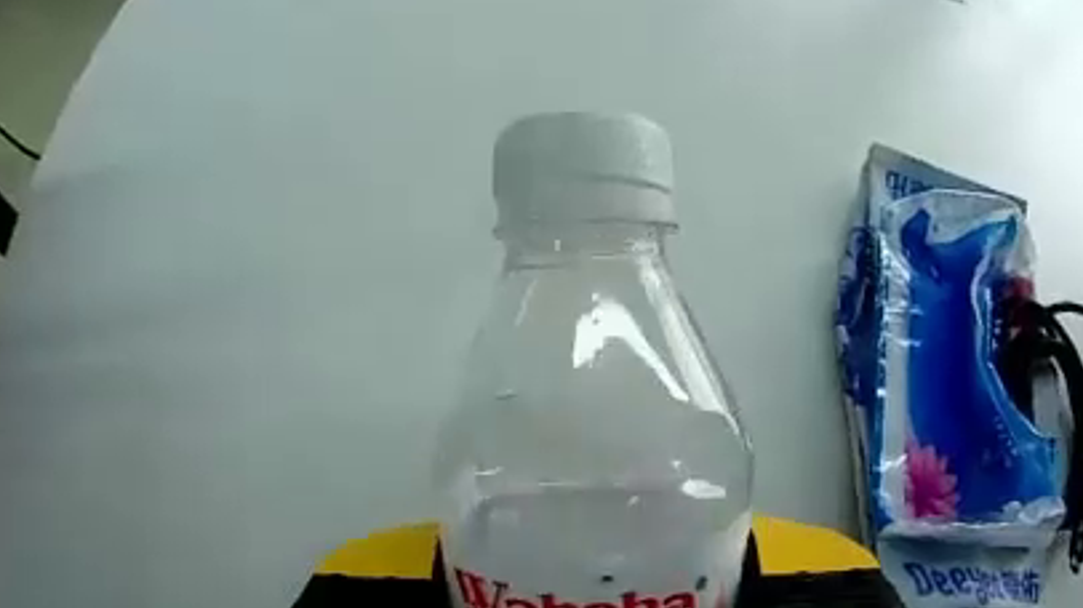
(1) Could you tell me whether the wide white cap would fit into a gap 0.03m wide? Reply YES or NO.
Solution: YES
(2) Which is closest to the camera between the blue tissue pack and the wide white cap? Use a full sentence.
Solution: The nearer to the camera, of the blue tissue pack and the wide white cap, is the wide white cap.
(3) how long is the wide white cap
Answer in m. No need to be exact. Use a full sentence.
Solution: The longest side of the wide white cap is approximately 0.03m.
